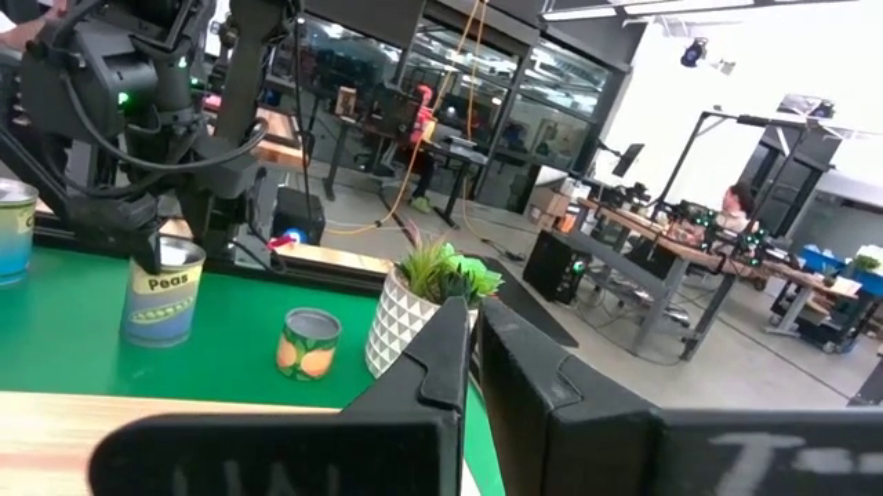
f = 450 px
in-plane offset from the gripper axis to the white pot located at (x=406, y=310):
Left by 4.8 cm and down by 19.1 cm
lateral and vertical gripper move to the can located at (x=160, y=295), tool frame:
Left by 28.9 cm and down by 14.8 cm
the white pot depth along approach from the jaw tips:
35.1 cm
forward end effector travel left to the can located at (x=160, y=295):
30.3 cm
